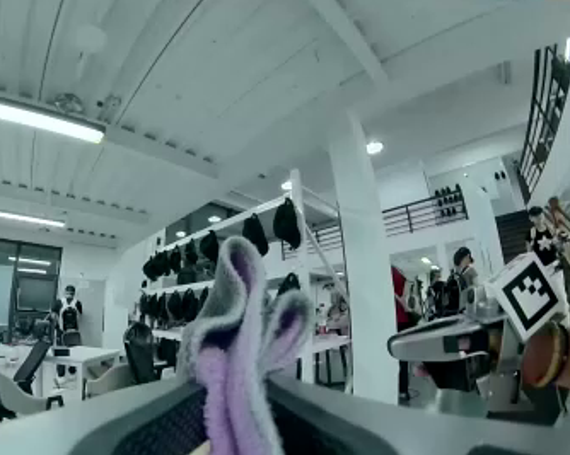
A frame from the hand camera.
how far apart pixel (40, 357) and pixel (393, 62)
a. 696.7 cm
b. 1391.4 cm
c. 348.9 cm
c
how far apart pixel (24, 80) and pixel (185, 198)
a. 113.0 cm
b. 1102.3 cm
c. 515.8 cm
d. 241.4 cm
d
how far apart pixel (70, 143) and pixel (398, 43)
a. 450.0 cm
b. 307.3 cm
b
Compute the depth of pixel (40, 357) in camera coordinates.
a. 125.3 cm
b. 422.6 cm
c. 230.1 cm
a
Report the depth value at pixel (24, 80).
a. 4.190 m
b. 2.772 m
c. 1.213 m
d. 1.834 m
c
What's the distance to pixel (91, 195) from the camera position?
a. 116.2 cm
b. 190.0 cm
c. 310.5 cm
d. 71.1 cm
c
